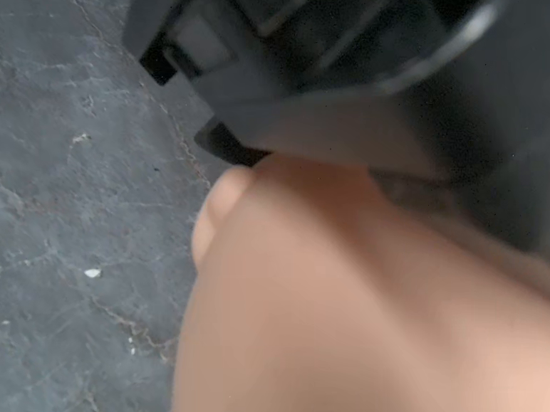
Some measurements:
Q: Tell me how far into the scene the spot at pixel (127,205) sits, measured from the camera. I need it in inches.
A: 6.9 in.
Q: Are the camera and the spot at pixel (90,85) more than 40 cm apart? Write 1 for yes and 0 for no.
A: 0
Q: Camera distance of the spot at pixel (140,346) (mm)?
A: 149 mm.
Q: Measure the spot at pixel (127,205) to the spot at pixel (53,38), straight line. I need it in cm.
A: 7.3 cm.
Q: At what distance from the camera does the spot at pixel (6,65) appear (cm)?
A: 19.4 cm.
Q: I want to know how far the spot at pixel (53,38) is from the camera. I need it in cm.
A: 20.8 cm.
